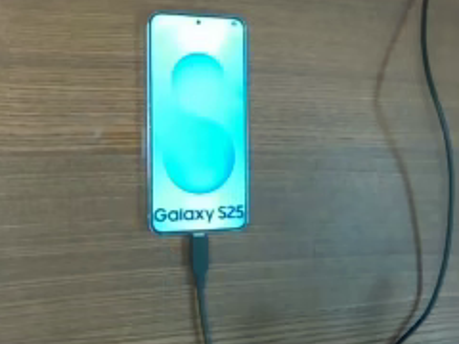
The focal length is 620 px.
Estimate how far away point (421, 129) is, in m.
0.495
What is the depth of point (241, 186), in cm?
42.8
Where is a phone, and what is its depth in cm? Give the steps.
Location: (196, 43)
Edge pixels: (196, 16), (196, 232)
Apparent size = 232 - 16 = 216 px
Actual size ≈ 14.5 cm
Depth = focal length * actual size / apparent size = 620 * 14.5 / 216 = 41.6 cm
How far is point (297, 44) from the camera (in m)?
0.457
